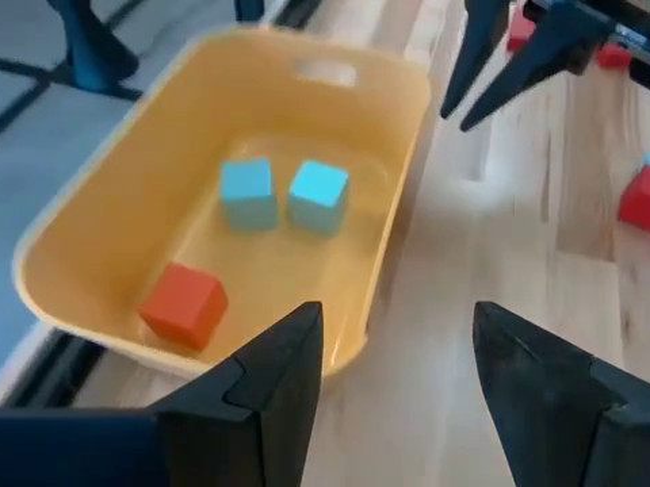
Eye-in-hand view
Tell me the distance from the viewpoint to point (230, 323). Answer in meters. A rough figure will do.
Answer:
Point (230, 323) sits about 0.25 meters away.
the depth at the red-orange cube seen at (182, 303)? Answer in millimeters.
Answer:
About 227 millimeters.
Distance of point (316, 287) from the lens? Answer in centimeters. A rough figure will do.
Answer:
The depth is 26 centimeters.
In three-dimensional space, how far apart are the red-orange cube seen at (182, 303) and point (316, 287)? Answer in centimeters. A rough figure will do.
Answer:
About 7 centimeters apart.
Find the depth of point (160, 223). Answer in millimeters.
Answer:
Estimated at 263 millimeters.
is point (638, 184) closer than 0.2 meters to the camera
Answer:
No.
